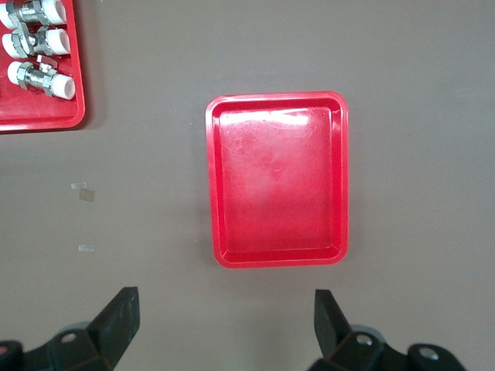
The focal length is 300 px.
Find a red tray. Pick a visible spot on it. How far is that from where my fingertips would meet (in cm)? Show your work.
Where the fingertips would meet: pixel (229, 295), depth ≈ 16.4 cm
Red tray: pixel (277, 146), depth ≈ 58.9 cm
Ahead = object depth - fingertip depth = 58.9 - 16.4 = 42.5 cm
Right of the fingertips ≈ 6.5 cm
Down from the fingertips ≈ -13.9 cm
Straight-line distance = √(ahead² + right² + down²) = √(42.5² + 6.5² + (-13.9)²) = 45.2 cm
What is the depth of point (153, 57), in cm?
56.7
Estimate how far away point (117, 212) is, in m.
0.609
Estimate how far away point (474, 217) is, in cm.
60.8
